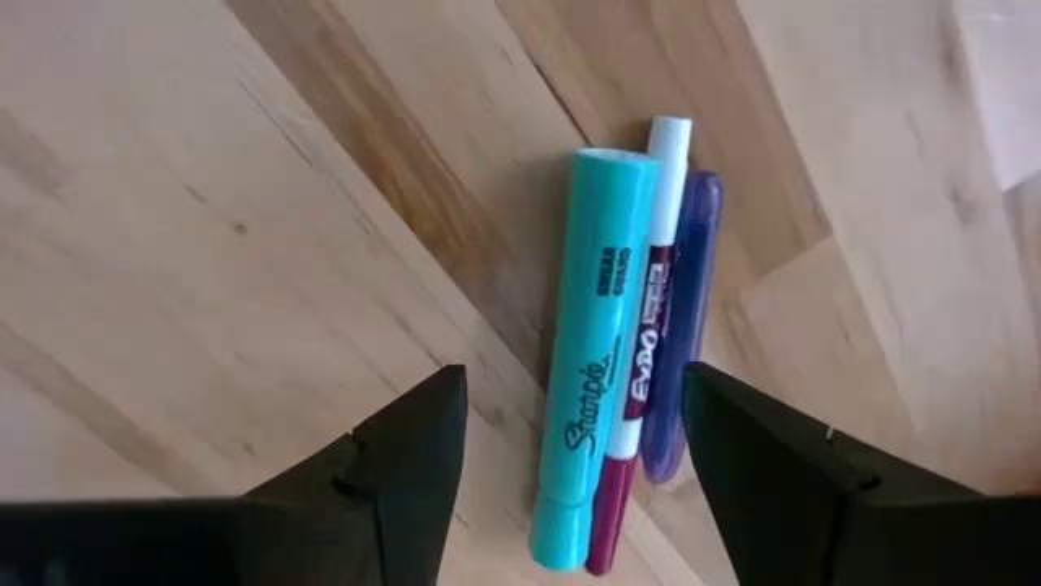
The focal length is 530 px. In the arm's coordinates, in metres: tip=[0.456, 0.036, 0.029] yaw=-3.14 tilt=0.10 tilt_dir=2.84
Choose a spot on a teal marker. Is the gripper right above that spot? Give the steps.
Teal marker: pixel (612, 173)
Where the gripper would land: (569, 348)
Error right in the picture ≈ 0.007 m
Error up in the picture ≈ 0.041 m
Picture right, in the arm's axes = (cos(yaw), sin(yaw)) = (cos(-3.14), sin(-3.14)) = (-1.000, -0.002)
Picture up, in the arm's axes = (-sin(yaw), cos(yaw)) = (0.002, -1.000)
Move = error right * picture right + error up * picture up = 0.007 * (-1.000, -0.002) + 0.041 * (0.002, -1.000) = (-0.007, -0.041) m
Target = tip + move = (0.456, 0.036) + (-0.007, -0.041) = (0.449, -0.005) m
Distance to move = sqrt((-0.007)^2 + (-0.041)^2) = 0.042 m
Lined up (within 0.02 m)? 0.042 >= 0.02, so no
